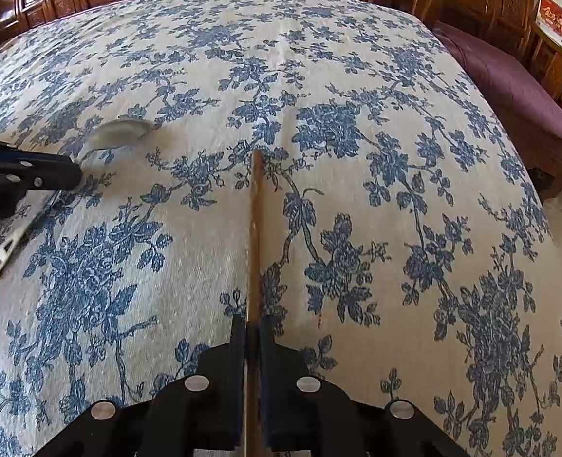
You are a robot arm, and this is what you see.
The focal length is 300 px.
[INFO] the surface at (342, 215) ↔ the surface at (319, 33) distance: 279 mm
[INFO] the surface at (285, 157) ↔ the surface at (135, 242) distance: 102 mm
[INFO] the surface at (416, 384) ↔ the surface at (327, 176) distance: 125 mm
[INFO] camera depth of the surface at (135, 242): 145 mm
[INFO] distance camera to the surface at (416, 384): 116 mm
